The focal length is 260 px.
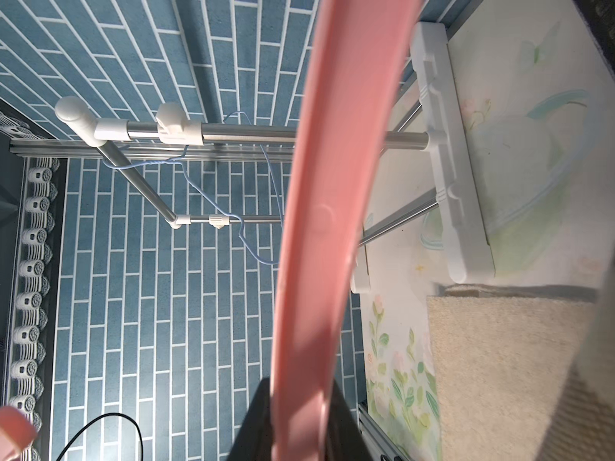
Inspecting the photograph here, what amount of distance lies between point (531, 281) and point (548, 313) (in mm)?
36

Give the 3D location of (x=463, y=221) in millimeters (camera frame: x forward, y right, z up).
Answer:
(362, 207, 10)

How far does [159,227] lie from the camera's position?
719 mm

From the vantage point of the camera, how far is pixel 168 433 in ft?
2.145

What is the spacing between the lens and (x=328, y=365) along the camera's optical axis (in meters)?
0.065

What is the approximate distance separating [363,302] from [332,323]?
70.8cm

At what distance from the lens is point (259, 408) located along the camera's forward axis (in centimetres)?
7.0

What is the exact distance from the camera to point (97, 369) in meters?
0.635

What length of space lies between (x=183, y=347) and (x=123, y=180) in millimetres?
473

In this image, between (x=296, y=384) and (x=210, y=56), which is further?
(x=210, y=56)

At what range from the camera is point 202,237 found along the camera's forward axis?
0.742 meters

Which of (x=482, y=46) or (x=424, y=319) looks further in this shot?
(x=424, y=319)

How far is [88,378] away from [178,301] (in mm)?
279

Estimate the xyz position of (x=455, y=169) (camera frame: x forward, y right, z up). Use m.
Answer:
(0.377, 0.204, 0.078)

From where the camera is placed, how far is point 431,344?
1.422 ft

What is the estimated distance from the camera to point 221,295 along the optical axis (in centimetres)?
73.3
